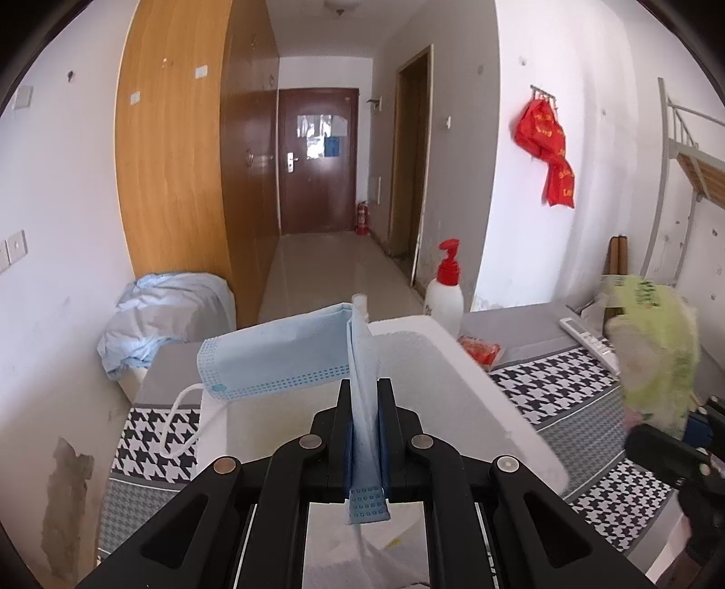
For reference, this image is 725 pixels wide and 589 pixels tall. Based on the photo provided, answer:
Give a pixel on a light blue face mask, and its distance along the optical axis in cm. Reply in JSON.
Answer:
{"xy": [281, 354], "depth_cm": 12.6}

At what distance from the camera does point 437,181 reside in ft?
5.57

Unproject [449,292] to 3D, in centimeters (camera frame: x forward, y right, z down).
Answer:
(31.3, 9.9, -2.7)

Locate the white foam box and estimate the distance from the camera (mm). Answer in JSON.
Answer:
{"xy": [453, 385], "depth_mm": 176}

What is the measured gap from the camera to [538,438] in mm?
123

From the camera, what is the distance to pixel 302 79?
99.06 inches

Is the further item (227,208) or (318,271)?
(318,271)

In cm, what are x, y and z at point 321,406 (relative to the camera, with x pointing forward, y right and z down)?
(21.3, -3.4, 7.2)

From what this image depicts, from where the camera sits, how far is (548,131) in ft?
2.95

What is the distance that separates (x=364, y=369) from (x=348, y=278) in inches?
93.94

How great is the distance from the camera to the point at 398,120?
2.13 m

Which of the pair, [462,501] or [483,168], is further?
[483,168]

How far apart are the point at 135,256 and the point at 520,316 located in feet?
5.33

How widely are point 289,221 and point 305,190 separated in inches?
18.16

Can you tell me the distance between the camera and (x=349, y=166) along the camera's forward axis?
10.810ft

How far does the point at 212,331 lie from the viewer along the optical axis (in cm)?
107.1

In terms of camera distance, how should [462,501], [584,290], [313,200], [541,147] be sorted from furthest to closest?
[313,200] → [584,290] → [541,147] → [462,501]

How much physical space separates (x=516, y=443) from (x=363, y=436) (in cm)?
9.3

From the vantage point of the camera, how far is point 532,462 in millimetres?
110
